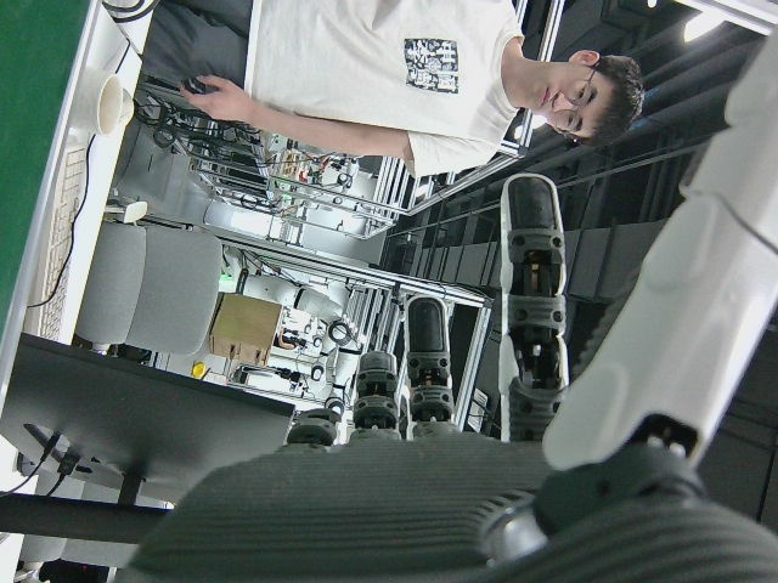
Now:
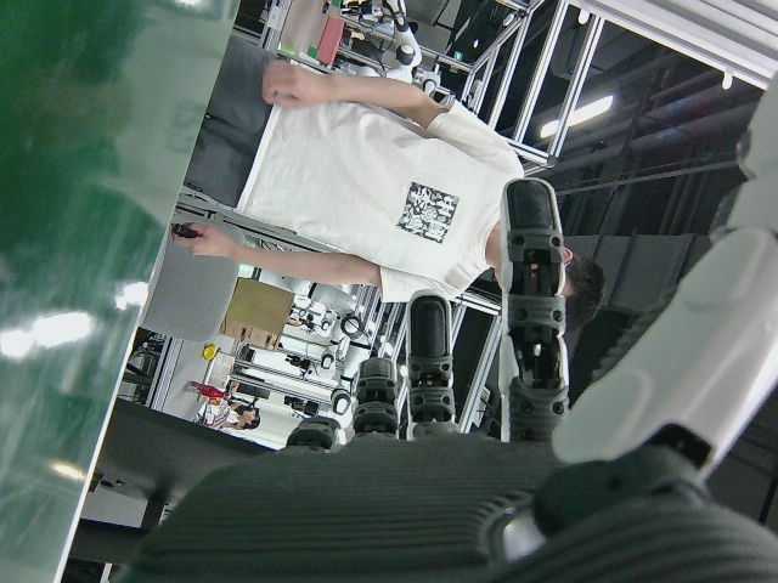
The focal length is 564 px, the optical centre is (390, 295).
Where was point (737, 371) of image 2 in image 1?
moved
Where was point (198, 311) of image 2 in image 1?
[182, 323]
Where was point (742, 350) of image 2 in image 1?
moved
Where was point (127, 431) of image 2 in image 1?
[90, 388]
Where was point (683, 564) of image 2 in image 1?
on the gripper
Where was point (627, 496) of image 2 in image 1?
on the gripper
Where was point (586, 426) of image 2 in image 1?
on the gripper
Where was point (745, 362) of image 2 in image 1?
moved
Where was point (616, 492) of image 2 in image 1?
on the gripper
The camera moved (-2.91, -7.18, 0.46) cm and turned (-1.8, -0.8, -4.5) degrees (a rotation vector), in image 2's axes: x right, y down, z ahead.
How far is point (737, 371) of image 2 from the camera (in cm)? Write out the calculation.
Same point in image 1: it moved, so can't triangulate
Estimated depth: about 7.6 cm
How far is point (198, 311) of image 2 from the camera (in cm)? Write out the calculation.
Same point in image 1: (182, 323)
Lens distortion: small
With the camera's turn undone = (182, 323) rotated by (1.8, 0.8, 4.5) degrees = (190, 289)
Disparity in y = 289 - 311 = -22 px
Pixels from centre = 289 - 295 = -6 px
Depth = (focal length * move down - pixels from centre * move ahead) / disparity = (564 * (-7.18) - (-6) * 0.46) / (-22) = (-4049.52 - (-2.76)) / (-22) = -4046.76 / (-22) = 183.9 cm
